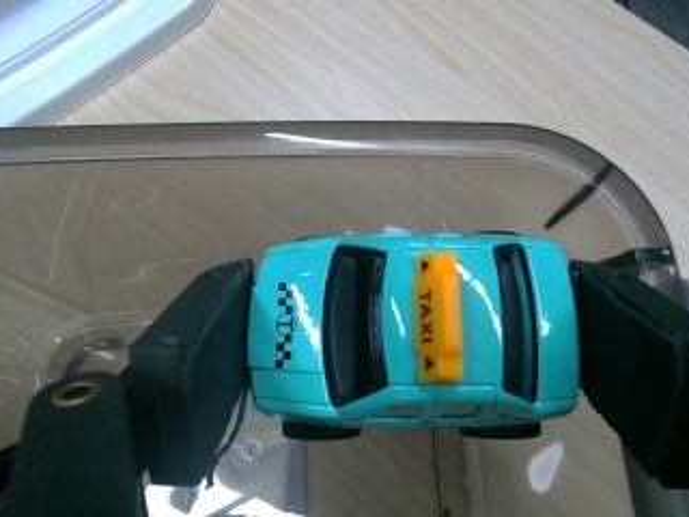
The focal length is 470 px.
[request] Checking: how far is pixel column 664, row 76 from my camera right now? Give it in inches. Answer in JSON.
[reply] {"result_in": 10.9}
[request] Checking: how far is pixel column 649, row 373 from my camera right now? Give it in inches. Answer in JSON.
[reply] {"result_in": 2.6}
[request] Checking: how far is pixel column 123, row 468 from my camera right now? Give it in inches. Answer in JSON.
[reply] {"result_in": 2.0}
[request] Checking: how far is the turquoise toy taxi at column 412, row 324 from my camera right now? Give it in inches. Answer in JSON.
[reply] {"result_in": 3.0}
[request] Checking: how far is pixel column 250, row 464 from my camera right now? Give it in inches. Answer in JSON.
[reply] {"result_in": 8.1}
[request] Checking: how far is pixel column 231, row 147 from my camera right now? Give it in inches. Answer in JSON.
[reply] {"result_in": 4.6}
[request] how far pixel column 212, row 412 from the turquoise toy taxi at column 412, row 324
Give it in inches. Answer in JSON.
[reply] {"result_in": 1.3}
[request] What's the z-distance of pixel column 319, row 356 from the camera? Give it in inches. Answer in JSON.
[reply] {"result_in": 3.1}
